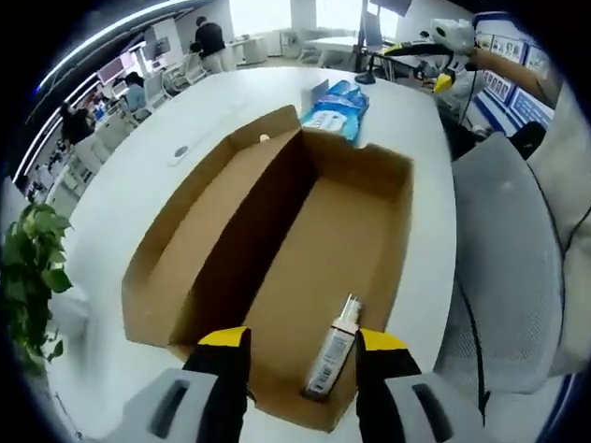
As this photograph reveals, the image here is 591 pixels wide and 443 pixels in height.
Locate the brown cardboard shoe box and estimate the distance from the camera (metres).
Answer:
(340, 238), 0.251 metres

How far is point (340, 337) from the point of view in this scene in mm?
165

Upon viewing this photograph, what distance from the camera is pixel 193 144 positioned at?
16.36 inches

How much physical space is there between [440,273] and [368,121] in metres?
0.362

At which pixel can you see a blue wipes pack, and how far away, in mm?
[336, 108], 374 mm

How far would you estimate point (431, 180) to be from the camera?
0.298 m

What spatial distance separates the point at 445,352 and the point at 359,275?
0.170 metres

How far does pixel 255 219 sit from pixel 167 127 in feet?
1.947

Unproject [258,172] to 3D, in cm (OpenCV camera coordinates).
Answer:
(-4.1, -5.4, 21.0)

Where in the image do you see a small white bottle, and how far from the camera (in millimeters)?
(335, 348), 160 millimeters

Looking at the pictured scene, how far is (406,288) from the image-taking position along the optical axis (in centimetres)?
21.0

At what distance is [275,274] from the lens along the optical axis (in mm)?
234

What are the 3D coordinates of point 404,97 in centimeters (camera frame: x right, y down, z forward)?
(36.1, -43.8, 50.2)

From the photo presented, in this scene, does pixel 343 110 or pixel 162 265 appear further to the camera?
pixel 343 110

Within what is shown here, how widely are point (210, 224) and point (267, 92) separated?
0.546 metres

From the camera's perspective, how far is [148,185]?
363 mm

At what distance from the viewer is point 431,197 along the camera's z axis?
0.914 feet

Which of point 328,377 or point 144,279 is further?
point 144,279

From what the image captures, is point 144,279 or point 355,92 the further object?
point 355,92

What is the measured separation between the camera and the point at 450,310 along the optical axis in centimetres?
19.7
